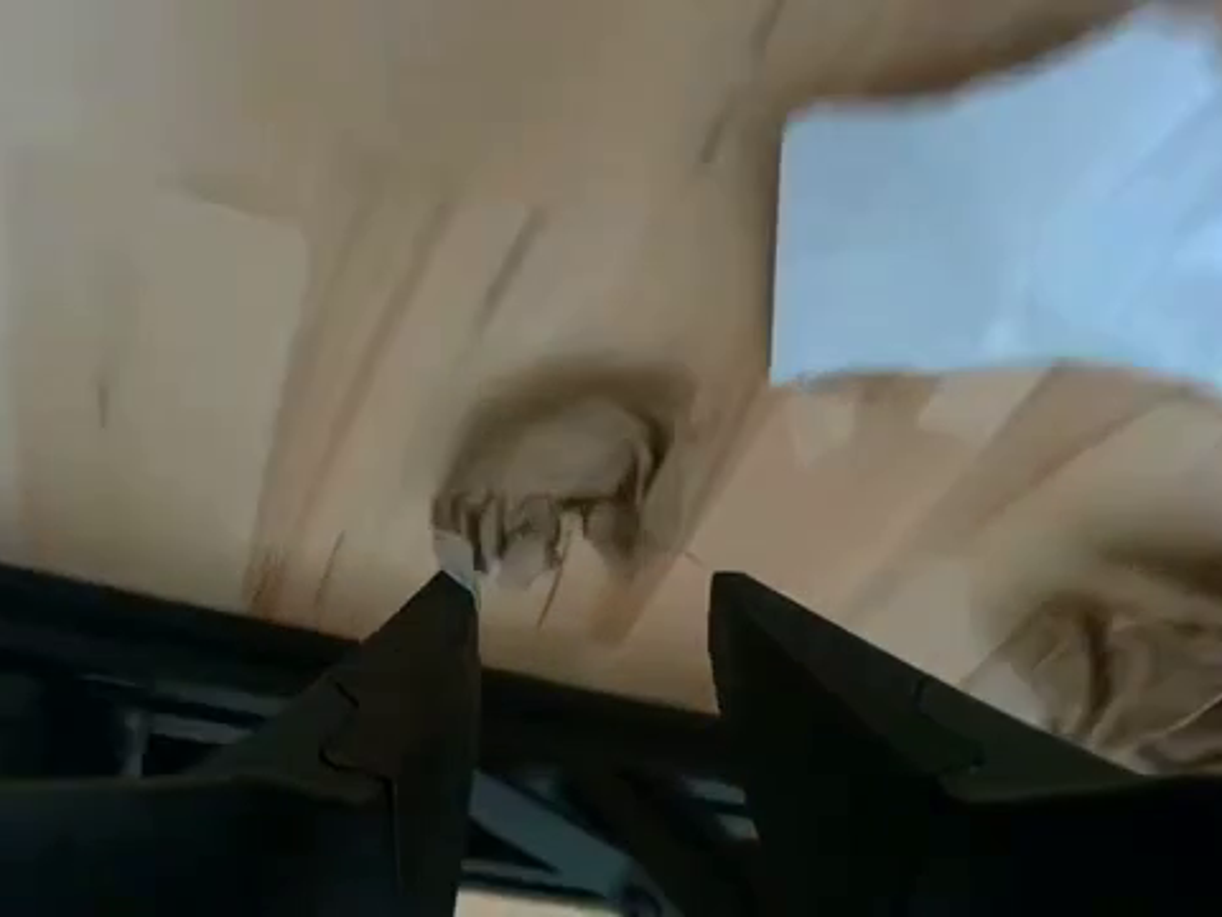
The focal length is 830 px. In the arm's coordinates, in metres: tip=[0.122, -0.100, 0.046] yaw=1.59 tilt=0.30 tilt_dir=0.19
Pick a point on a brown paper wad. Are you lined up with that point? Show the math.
Brown paper wad: at (561, 480)
Where the gripper would land: (569, 399)
Offset right in the picture: about -0.001 m
Offset up in the picture: about -0.017 m
Picture right, in the arm's axes = (cos(yaw), sin(yaw)) = (cos(1.59), sin(1.59)) = (-0.019, 1.000)
Picture up, in the arm's axes = (-sin(yaw), cos(yaw)) = (-1.000, -0.019)
Move = offset right * picture right + offset up * picture up = -0.001 * (-0.019, 1.000) + (-0.017) * (-1.000, -0.019) = (0.017, -0.001) m
New position = tip + move = (0.122, -0.100) + (0.017, -0.001) = (0.139, -0.101) m
Distance to move = sqrt(0.017^2 + (-0.001)^2) = 0.017 m
Lined up (within 0.02 m)? 0.017 < 0.02, so yes
